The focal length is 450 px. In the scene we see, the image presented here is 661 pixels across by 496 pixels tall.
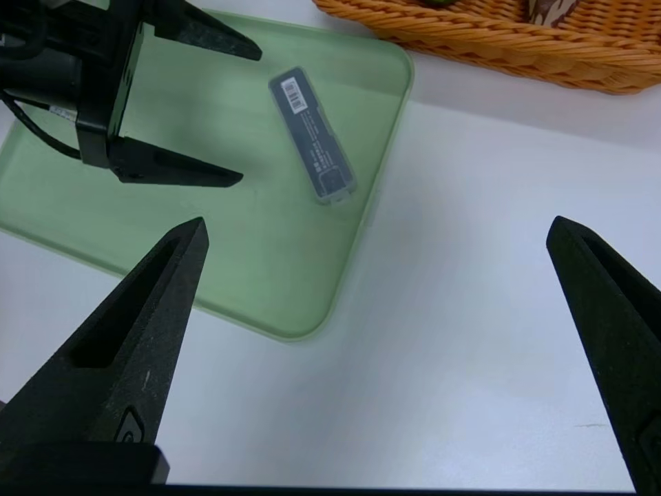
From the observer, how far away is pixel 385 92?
0.39m

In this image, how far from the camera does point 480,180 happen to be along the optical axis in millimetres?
356

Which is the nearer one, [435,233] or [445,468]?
[445,468]

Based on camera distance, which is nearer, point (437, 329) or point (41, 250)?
point (437, 329)

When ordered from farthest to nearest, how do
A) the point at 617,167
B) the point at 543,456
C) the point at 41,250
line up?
the point at 41,250, the point at 617,167, the point at 543,456

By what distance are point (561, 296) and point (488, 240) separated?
6.6 cm

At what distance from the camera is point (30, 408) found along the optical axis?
64 mm

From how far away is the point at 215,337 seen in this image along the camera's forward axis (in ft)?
1.23

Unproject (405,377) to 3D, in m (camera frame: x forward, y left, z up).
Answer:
(0.335, -0.057, -0.097)

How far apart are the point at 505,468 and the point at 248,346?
21.1cm

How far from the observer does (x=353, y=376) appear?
34.3 cm

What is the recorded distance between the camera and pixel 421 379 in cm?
33.2

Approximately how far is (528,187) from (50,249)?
431mm

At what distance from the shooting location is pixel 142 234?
1.342 ft

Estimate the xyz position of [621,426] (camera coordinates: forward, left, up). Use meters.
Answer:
(0.083, -0.055, -0.034)

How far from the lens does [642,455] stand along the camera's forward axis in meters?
0.08

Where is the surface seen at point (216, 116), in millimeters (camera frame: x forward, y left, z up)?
(419, 106, 123)

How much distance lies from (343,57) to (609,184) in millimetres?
245

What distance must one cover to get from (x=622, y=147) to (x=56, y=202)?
50.2cm

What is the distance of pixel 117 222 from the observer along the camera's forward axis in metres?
0.42

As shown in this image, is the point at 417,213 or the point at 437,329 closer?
the point at 437,329

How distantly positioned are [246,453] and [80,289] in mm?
215

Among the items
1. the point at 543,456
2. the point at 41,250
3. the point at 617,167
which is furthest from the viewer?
the point at 41,250
